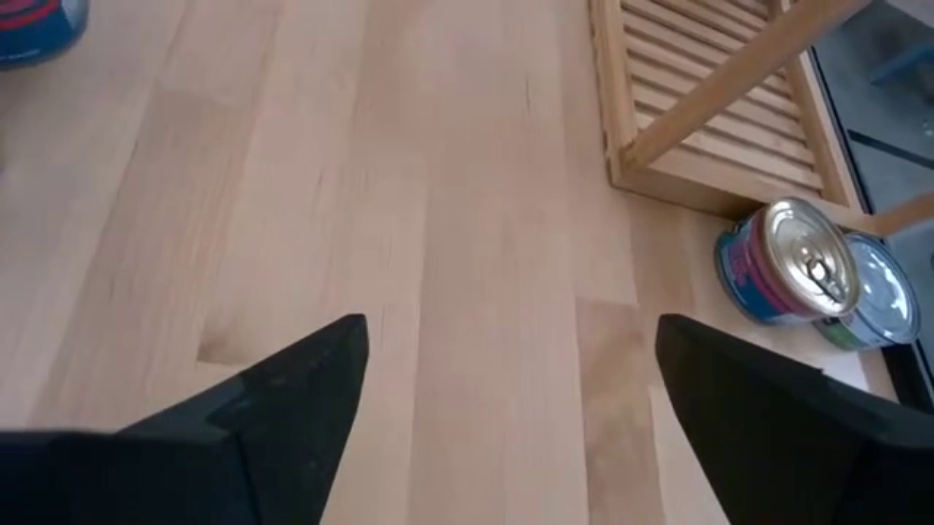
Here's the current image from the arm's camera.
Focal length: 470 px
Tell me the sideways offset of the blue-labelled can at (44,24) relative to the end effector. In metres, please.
0.192 m to the left.
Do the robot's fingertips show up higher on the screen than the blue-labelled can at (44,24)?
No.
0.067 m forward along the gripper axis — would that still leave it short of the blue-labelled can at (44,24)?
Yes.
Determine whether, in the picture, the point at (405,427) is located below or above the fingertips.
Below.
